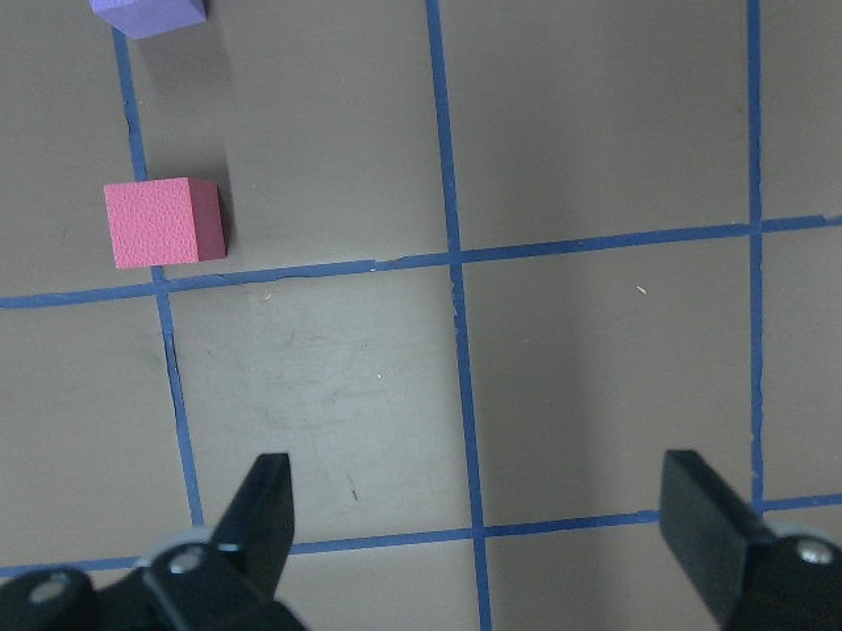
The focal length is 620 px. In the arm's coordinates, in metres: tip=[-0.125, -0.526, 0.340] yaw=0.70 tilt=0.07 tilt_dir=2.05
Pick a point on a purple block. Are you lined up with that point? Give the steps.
Purple block: at (138, 25)
Spot straight below the gripper: (449, 302)
Error right in the image ~ -0.224 m
Error up in the image ~ 0.210 m
Image right, in the arm's axes = (cos(yaw), sin(yaw)) = (cos(0.70), sin(0.70)) = (0.765, 0.644)
Image up, in the arm's axes = (-sin(yaw), cos(yaw)) = (-0.644, 0.765)
Move = error right * image right + error up * image up = -0.224 * (0.765, 0.644) + 0.210 * (-0.644, 0.765) = (-0.307, 0.016) m
Goal = tip + move = (-0.125, -0.526) + (-0.307, 0.016) = (-0.432, -0.510) m
Length of the move = sqrt((-0.307)**2 + 0.016**2) = 0.307 m
Lined up (within 0.02 m)? 0.307 >= 0.02, so no
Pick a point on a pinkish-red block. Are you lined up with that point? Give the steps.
Pinkish-red block: at (165, 222)
Spot straight below the gripper: (449, 302)
Error right in the image ~ -0.200 m
Error up in the image ~ 0.067 m
Image right, in the arm's axes = (cos(yaw), sin(yaw)) = (cos(0.70), sin(0.70)) = (0.765, 0.644)
Image up, in the arm's axes = (-sin(yaw), cos(yaw)) = (-0.644, 0.765)
Move = error right * image right + error up * image up = -0.200 * (0.765, 0.644) + 0.067 * (-0.644, 0.765) = (-0.196, -0.078) m
Goal = tip + move = (-0.125, -0.526) + (-0.196, -0.078) = (-0.321, -0.604) m
Length of the move = sqrt((-0.196)**2 + (-0.078)**2) = 0.211 m
Lined up (within 0.02 m)? 0.211 >= 0.02, so no
